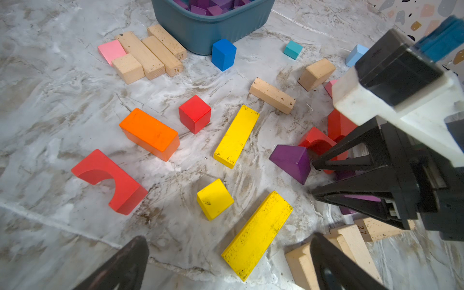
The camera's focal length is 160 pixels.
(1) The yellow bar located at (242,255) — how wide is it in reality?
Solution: Something like 31 mm.
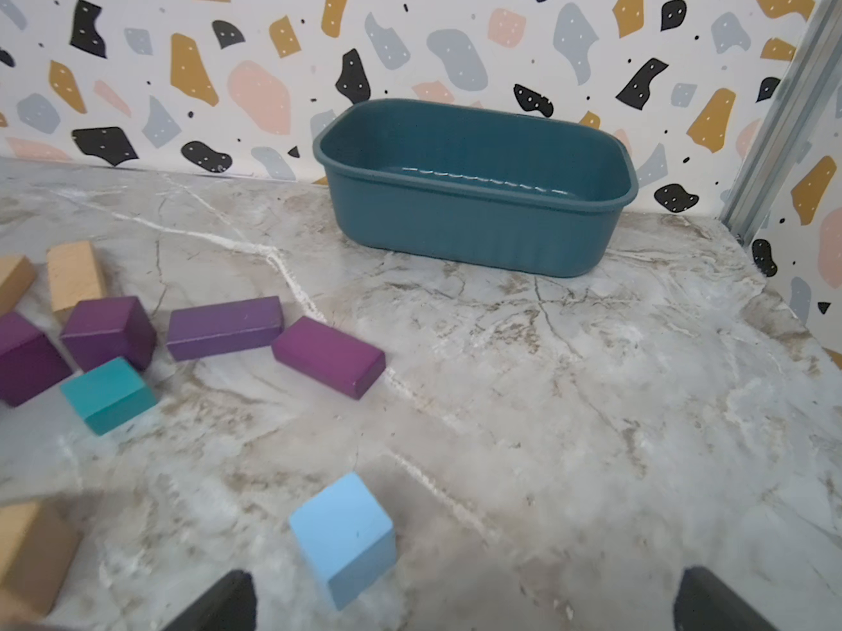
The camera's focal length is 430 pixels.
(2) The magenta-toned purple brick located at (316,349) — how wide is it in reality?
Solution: Something like 30 mm.
